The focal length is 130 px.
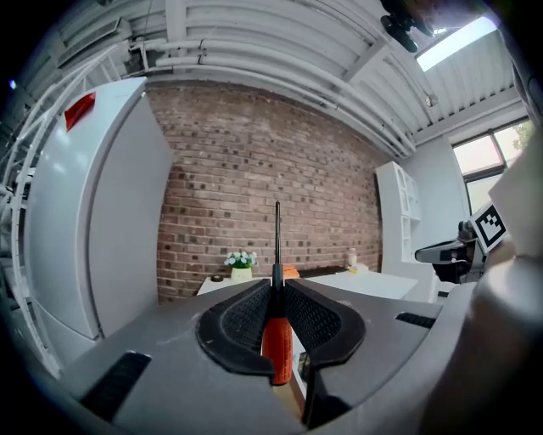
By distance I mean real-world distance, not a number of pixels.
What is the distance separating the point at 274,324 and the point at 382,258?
1885mm

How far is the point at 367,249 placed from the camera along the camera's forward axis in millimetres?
1235

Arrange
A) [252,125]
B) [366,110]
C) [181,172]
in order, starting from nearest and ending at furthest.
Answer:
[181,172] < [252,125] < [366,110]

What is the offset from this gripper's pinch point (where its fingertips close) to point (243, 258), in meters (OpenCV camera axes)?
(-0.199, 0.189, 0.590)

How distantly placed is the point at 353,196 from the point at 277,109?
1.18m

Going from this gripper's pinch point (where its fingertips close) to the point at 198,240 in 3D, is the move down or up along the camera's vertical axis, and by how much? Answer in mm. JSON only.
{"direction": "down", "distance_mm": 100}

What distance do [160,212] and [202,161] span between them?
44.2cm

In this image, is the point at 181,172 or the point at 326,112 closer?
the point at 181,172

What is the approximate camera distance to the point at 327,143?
47.37 inches

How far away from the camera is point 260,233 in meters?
0.86

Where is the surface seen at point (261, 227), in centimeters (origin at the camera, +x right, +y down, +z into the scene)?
(-10.1, 7.6, 86.8)

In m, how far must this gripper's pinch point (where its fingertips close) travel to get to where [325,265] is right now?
1.05

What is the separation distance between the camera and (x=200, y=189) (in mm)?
759

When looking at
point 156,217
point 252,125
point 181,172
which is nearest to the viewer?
point 156,217

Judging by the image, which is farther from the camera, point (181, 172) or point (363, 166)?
point (363, 166)

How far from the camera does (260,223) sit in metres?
0.87

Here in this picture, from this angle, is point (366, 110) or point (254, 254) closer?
point (254, 254)

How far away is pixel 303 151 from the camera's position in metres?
1.07

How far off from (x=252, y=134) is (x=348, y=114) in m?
1.28

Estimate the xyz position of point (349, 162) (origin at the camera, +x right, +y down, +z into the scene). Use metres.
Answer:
(0.822, -0.608, 1.285)

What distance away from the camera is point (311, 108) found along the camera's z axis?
1226mm

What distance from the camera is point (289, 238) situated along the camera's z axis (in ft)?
3.05

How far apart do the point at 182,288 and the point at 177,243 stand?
289 millimetres

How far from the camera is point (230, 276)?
75.4 centimetres

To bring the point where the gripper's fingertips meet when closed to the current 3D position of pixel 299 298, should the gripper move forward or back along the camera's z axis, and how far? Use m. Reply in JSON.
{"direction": "back", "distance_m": 0.026}

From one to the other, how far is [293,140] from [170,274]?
140.0cm

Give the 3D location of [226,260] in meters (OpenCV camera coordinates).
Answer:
(-0.286, 0.256, 0.693)
